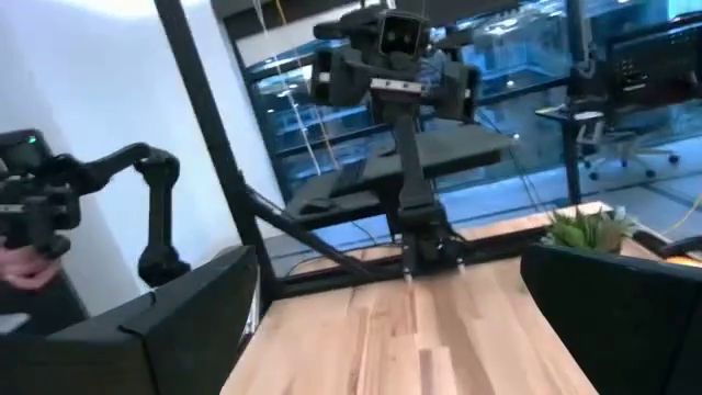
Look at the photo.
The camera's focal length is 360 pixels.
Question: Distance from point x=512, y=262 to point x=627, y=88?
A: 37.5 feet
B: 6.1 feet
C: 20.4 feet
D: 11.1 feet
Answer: B

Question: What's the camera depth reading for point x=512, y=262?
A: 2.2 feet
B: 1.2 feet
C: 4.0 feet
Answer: A

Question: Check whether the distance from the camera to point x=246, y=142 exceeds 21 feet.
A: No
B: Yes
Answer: A

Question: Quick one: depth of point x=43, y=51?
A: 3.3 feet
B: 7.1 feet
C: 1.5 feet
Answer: B

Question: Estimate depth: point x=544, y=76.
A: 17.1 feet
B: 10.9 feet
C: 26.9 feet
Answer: B

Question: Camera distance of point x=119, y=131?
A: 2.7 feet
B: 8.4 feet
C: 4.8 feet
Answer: B

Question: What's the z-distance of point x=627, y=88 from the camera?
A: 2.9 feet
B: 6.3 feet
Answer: B

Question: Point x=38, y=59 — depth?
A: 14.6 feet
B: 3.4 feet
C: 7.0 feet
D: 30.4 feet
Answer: C

